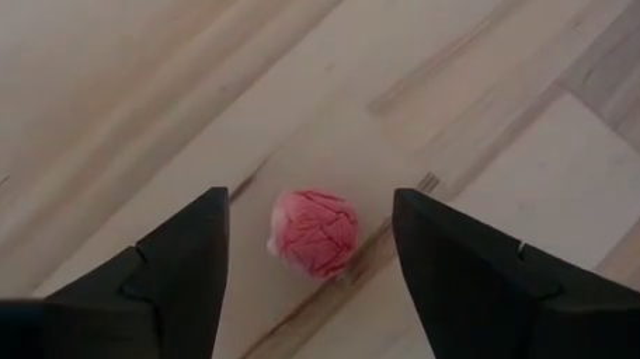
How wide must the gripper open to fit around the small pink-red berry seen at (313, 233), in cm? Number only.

2.6

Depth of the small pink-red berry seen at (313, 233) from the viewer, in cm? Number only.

12.9

